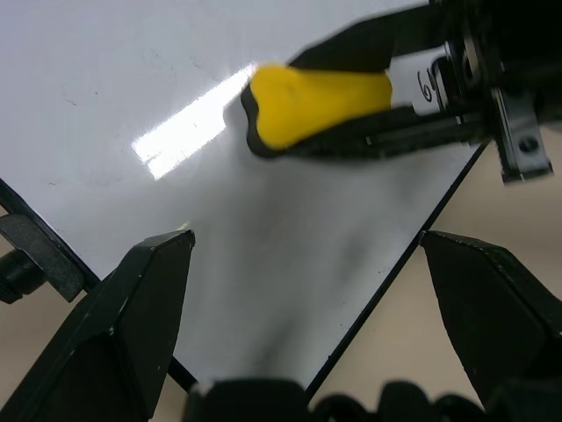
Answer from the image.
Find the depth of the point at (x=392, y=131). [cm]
12.7 cm
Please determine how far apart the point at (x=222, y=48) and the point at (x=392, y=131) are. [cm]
7.9 cm
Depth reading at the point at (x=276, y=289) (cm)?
14.1 cm
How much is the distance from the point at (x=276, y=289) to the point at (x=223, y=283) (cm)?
2.3 cm
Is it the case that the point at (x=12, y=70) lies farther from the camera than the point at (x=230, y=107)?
nope
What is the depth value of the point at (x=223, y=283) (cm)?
13.1 cm
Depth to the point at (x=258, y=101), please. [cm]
13.0 cm
